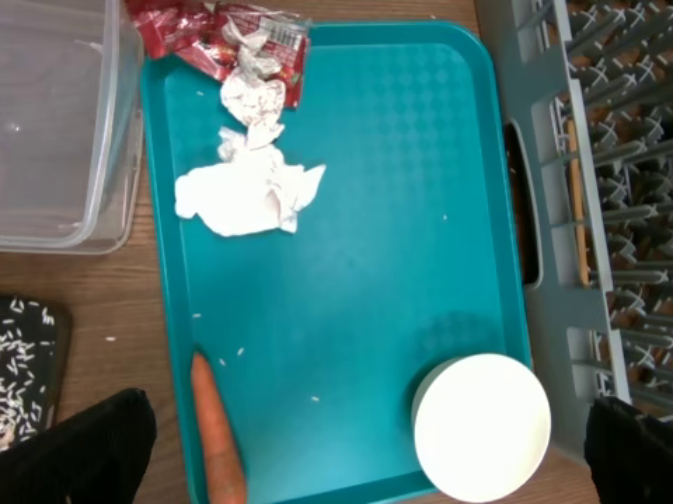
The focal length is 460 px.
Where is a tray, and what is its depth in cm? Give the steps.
Location: (331, 308)
Edge pixels: (163, 283), (514, 244)
Size in the image = √((514 − 163)² + (283 − 244)²) = 353 px
Physical size ≈ 30.0 cm
Depth = focal length × physical size ÷ size in the image = 460 × 30.0 ÷ 353 = 39.1 cm
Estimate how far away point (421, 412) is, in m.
0.355
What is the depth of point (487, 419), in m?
0.369
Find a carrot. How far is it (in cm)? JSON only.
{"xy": [225, 476], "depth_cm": 34.6}
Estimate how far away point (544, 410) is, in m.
0.378
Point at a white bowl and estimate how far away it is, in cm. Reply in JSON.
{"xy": [480, 412], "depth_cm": 36.8}
